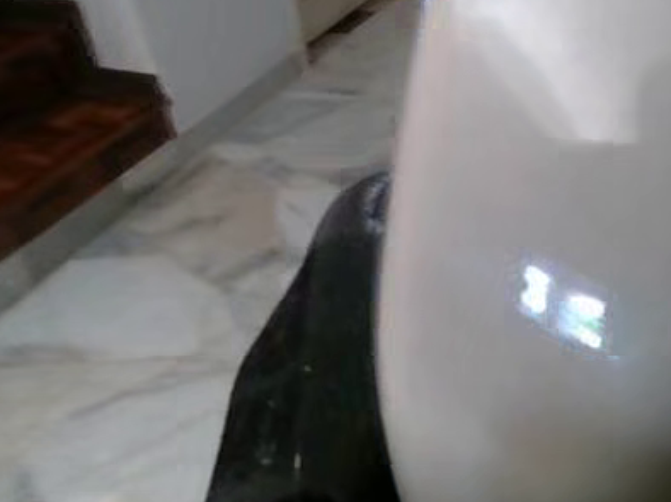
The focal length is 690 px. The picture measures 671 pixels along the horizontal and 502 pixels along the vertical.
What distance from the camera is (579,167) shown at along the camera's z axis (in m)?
0.06

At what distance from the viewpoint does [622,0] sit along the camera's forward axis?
0.06 meters

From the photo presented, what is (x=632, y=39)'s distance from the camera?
5.5 centimetres

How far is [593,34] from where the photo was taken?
56 millimetres
